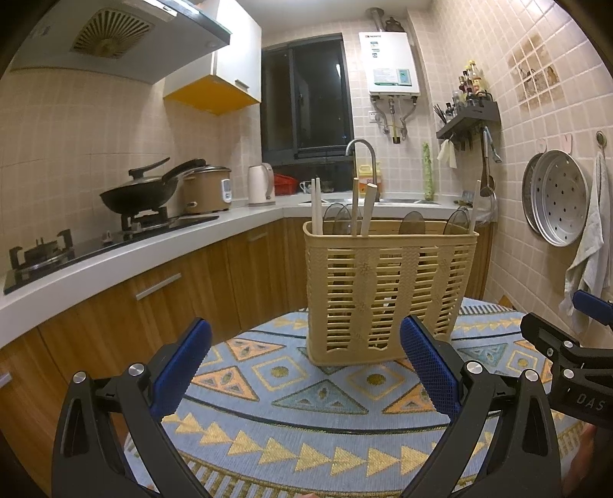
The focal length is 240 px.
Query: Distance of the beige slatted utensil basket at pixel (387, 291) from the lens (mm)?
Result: 214
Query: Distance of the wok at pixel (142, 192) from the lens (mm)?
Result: 589
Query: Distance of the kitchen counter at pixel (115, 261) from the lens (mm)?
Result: 327
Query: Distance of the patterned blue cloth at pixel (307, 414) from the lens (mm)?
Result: 177
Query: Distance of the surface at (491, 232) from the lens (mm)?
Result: 859
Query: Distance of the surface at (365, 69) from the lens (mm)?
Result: 1157
